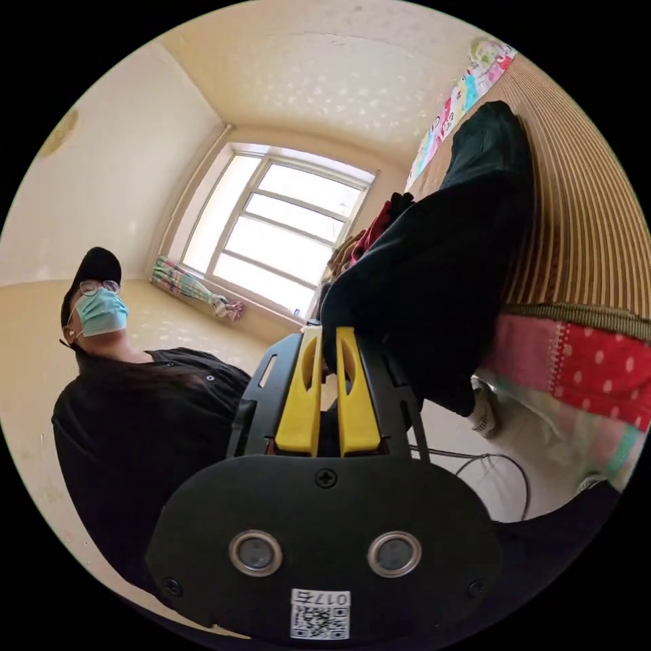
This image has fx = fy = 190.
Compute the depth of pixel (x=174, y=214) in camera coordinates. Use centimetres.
160 centimetres
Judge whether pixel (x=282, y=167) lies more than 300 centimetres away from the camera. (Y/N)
N
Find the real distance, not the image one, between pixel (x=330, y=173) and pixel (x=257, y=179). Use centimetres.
88 centimetres
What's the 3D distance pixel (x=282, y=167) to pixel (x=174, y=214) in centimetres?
143 centimetres
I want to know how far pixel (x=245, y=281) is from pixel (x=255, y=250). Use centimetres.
37 centimetres
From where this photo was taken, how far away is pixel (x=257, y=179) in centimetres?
175 centimetres
